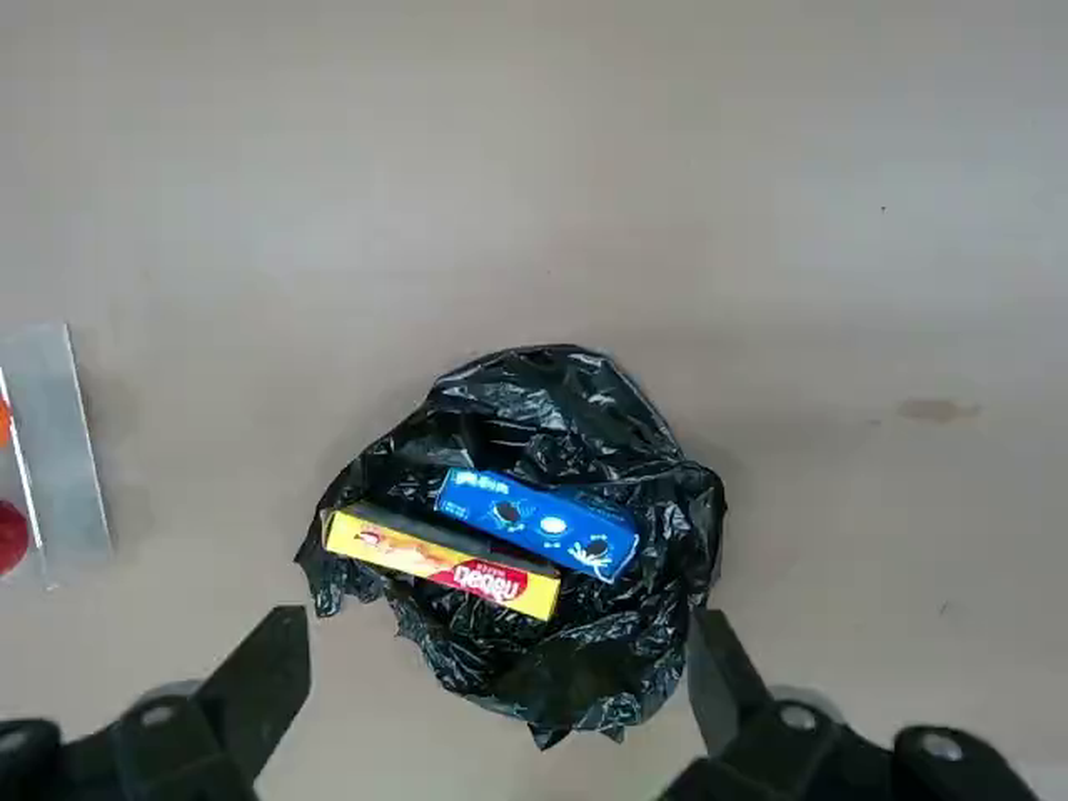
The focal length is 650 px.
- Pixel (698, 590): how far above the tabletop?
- 4.3cm
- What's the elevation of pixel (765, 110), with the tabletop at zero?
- 0.0cm
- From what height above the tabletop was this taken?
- 59.5cm
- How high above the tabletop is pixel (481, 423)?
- 8.7cm
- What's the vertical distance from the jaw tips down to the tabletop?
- 45.3cm
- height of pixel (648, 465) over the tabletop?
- 9.0cm
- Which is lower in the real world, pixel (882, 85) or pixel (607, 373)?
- pixel (882, 85)
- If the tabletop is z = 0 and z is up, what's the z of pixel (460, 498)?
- 5.8cm
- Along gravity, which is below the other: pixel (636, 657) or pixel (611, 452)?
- pixel (636, 657)
